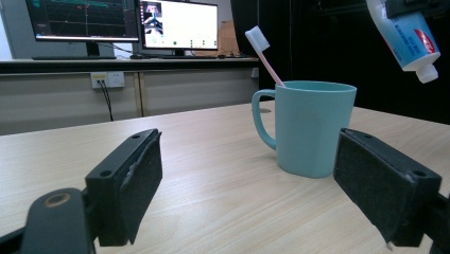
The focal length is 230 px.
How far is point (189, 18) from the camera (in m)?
1.72
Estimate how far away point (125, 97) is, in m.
1.38
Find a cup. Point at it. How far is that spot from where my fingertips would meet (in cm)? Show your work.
Where the fingertips would meet: at (246, 140), depth ≈ 11.2 cm
Cup: at (313, 103), depth ≈ 23.0 cm
Ahead = object depth - fingertip depth = 23.0 - 11.2 = 11.8 cm
Right of the fingertips ≈ 7.9 cm
Down from the fingertips ≈ -3.0 cm
Distance = √(ahead² + right² + down²) = √(11.8² + 7.9² + (-3.0)²) = 14.5 cm
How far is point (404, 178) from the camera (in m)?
0.06
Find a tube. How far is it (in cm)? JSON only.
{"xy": [403, 30], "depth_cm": 27.5}
